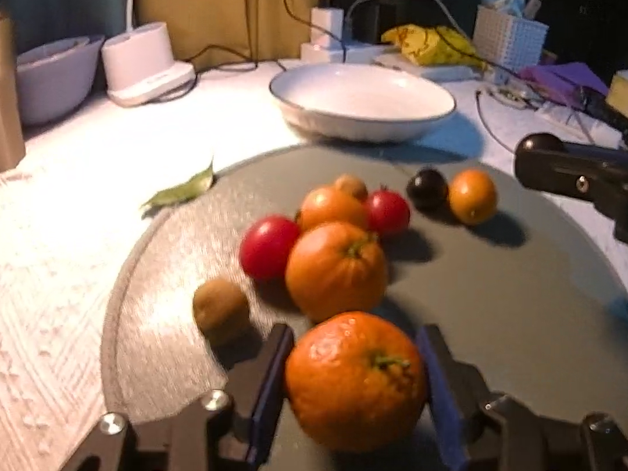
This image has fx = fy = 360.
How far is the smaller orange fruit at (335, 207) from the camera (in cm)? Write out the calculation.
Physical size ≈ 3.5 cm
Edge pixels: (298, 211), (365, 205)
Apparent size = √((365 - 298)² + (211 - 205)²) = 67 px
Distance = focal length · physical size / apparent size = 360 · 3.5 / 67 = 18.8 cm
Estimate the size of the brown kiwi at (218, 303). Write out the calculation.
Physical size ≈ 2.8 cm
Edge pixels: (206, 281), (237, 340)
Apparent size = √((237 - 206)² + (340 - 281)²) = 67 px
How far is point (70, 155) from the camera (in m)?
0.242
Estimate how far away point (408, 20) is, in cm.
47.8
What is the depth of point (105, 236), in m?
0.182
